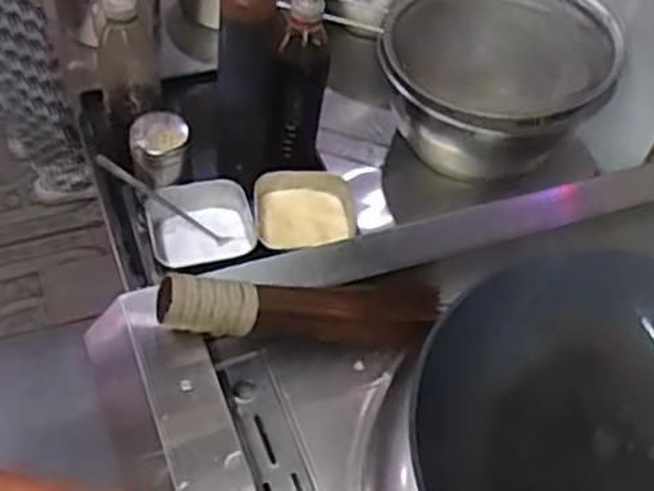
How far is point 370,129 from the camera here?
104.4 centimetres

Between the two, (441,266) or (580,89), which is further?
(580,89)

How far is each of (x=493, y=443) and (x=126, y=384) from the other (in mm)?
1060

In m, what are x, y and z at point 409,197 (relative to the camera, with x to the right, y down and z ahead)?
(0.099, -0.057, 0.985)

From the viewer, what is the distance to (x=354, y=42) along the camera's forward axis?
42.99 inches

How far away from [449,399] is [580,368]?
0.599ft

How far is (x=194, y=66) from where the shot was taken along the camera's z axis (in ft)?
3.58

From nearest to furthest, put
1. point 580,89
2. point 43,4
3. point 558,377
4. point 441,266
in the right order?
point 558,377 < point 441,266 < point 580,89 < point 43,4

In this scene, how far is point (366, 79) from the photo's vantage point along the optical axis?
44.23 inches

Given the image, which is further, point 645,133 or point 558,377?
point 645,133

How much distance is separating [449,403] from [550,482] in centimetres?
10.2

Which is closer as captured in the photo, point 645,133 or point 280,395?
point 280,395

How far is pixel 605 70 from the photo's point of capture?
3.060 feet

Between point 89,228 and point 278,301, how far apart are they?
3.571 feet

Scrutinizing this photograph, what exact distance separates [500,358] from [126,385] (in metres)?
1.04

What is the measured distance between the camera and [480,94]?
0.98 meters

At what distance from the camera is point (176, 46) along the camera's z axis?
3.508 feet

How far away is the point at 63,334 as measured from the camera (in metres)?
1.57

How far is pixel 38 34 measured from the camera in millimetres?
1355

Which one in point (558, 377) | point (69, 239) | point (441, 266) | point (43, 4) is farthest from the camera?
point (69, 239)

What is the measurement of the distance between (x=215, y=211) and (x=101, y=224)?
0.94 m

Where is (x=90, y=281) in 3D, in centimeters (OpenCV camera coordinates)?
(-49.4, 7.4, 167.7)

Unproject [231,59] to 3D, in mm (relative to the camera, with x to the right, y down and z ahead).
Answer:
(-112, -217, 947)
